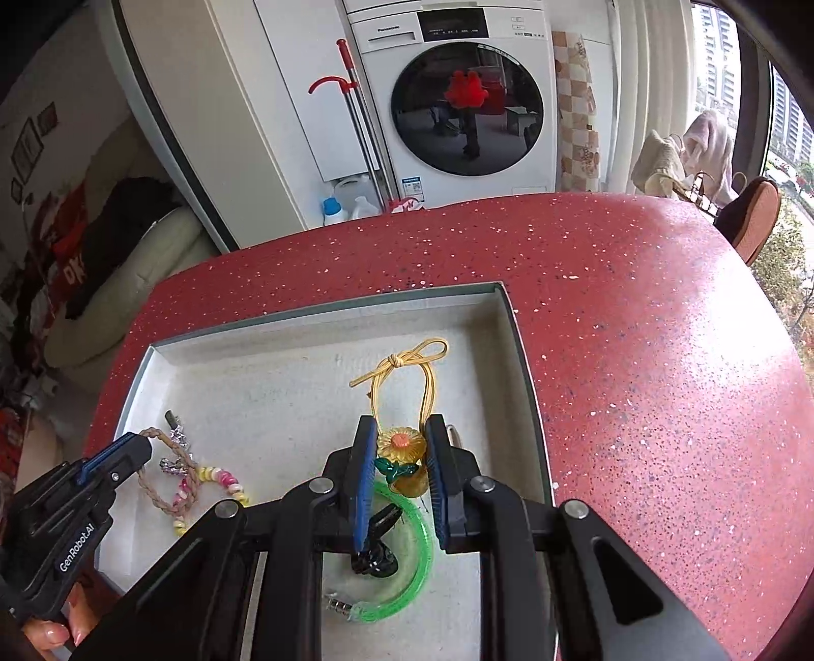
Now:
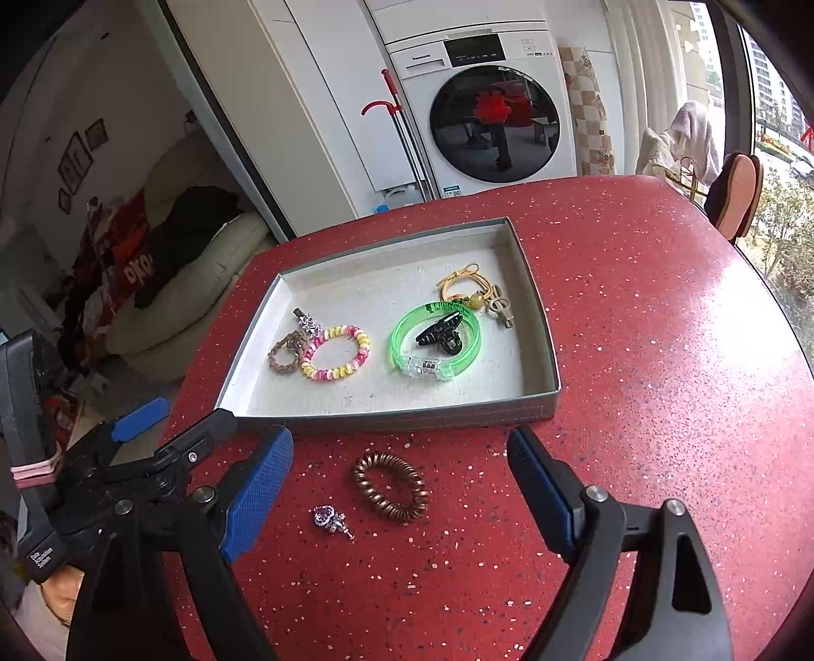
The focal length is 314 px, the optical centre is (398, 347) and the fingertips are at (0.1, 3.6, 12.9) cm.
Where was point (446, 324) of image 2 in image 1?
[373, 532]
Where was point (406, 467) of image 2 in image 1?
out of view
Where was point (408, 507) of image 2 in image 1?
out of view
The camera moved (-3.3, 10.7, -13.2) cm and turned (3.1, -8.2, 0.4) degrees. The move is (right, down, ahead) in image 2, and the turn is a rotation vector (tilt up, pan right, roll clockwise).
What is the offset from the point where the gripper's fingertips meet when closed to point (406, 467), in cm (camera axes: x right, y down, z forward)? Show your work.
Same point in image 1: out of view, so can't triangulate
Depth ≈ 19.0 cm
Right of the camera ≈ 0.5 cm
Down from the camera ≈ 7.7 cm
From the fingertips = (right, down, depth) - fingertips = (0.5, 7.7, 19.0) - (0.1, 3.6, 12.9) = (0.4, 4.1, 6.1) cm
Between the fingers? no
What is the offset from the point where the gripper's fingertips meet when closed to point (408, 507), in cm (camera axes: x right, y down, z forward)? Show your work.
Same point in image 1: out of view, so can't triangulate
Depth ≈ 17.8 cm
Right of the camera ≈ 0.6 cm
Down from the camera ≈ 10.0 cm
From the fingertips = (right, down, depth) - fingertips = (0.6, 10.0, 17.8) - (0.1, 3.6, 12.9) = (0.5, 6.4, 4.9) cm
Between the fingers? no
